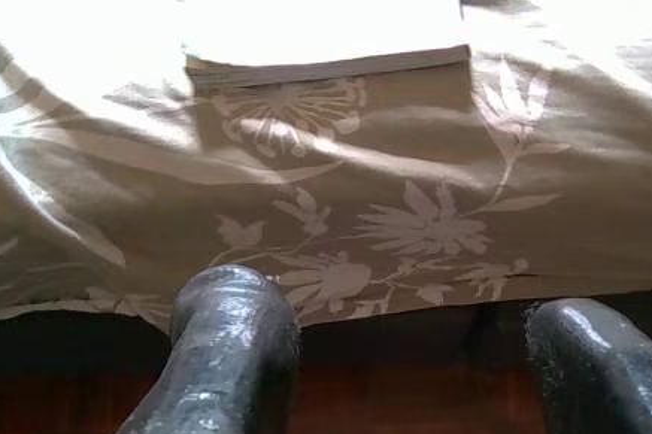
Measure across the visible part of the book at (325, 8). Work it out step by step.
Physical size ≈ 13.7 cm
Edges: (184, 8), (460, 8)
Size in pixels = 460 - 184 = 276 px
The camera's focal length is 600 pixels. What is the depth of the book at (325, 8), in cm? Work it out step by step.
Distance = focal length · physical size / size in pixels = 600 · 13.7 / 276 = 29.8 cm
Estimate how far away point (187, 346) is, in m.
0.072
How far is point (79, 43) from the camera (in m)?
0.297
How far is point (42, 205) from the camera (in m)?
0.309
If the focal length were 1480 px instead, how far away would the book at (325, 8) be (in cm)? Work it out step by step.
Distance = focal length · physical size / size in pixels = 1480 · 13.7 / 276 = 73.5 cm
